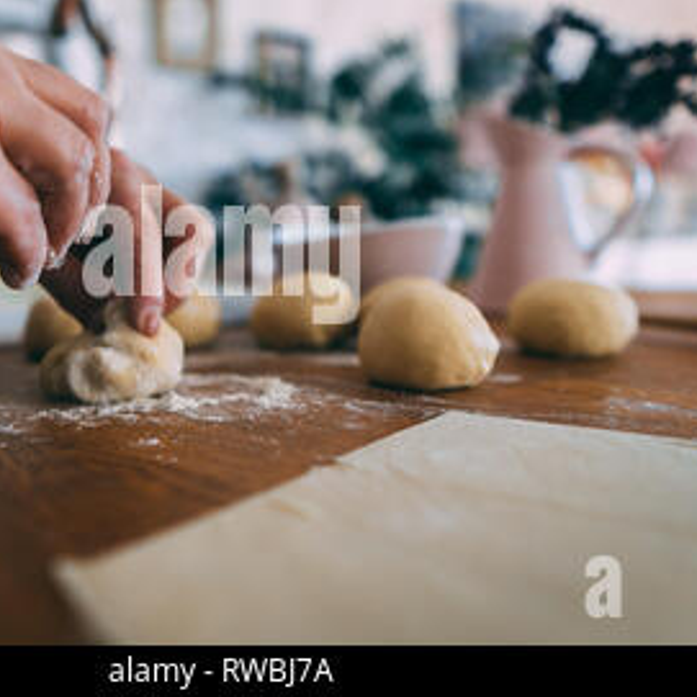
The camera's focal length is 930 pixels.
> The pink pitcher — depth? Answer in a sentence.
The camera is separated from the pink pitcher by 94.2 cm.
